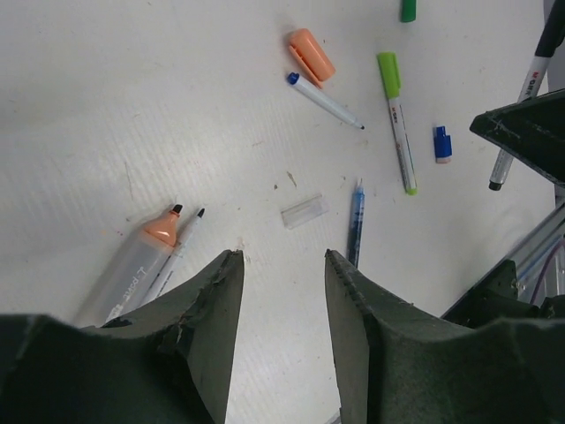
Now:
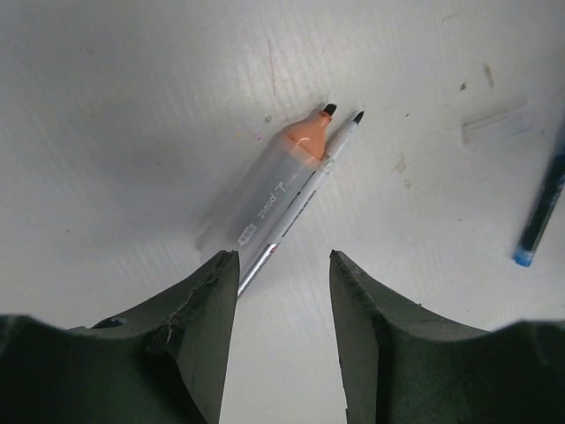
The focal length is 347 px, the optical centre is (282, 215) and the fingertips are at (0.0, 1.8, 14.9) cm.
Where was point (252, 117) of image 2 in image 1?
[114, 218]
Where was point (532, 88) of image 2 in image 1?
[323, 185]
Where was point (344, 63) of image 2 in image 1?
[186, 175]
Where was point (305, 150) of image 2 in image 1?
[160, 240]
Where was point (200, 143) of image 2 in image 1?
[68, 241]
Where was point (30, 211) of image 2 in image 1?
out of view
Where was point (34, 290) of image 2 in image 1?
out of view
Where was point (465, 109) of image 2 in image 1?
[280, 201]
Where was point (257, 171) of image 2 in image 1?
[120, 260]
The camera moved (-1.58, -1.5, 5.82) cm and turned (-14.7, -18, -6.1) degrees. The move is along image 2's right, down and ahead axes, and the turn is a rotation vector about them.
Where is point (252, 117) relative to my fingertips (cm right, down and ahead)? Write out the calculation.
In image 1: (114, 218)
Lens distortion: small
With the camera's turn undone = (114, 218) rotated by (14.7, 18, 6.1) degrees = (236, 119)
Disparity in x = 236 − 252 = -16 px
Pixels from centre = 236 − 282 = -46 px
Depth = (focal length × move right − pixels from centre × move ahead) ÷ disparity = (347 × (-1.58) − (-46) × 5.82) ÷ (-16) = (-548.26 − (-267.72)) ÷ (-16) = -280.54 ÷ (-16) = 17.5 cm
Right of the camera = (x − centre x) × depth ÷ focal length = (252 − 282) × 17.5 ÷ 347 = -1.5 cm
Down from the camera = (y − centre y) × depth ÷ focal length = (117 − 215) × 17.5 ÷ 347 = -4.9 cm
Offset = (right, down, depth) − fingertips = (-1.5, -4.9, 17.5) − (0.0, 1.8, 14.9) = (-1.5, -6.7, 2.6) cm
Is that point where the fingertips would close? no
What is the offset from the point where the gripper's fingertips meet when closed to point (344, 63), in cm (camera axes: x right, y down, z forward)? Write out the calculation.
In image 1: (186, 175)
Lens distortion: small
With the camera's turn undone = (186, 175) rotated by (14.7, 18, 6.1) degrees = (305, 78)
Disparity in x = 305 − 344 = -39 px
Pixels from centre = 305 − 282 = 23 px
Depth = (focal length × move right − pixels from centre × move ahead) ÷ disparity = (347 × (-1.58) − 23 × 5.82) ÷ (-39) = (-548.26 − 133.86) ÷ (-39) = -682.12 ÷ (-39) = 17.5 cm
Right of the camera = (x − centre x) × depth ÷ focal length = (344 − 282) × 17.5 ÷ 347 = 3.1 cm
Down from the camera = (y − centre y) × depth ÷ focal length = (63 − 215) × 17.5 ÷ 347 = -7.7 cm
Offset = (right, down, depth) − fingertips = (3.1, -7.7, 17.5) − (0.0, 1.8, 14.9) = (3.1, -9.5, 2.6) cm
Is that point where the fingertips would close? no
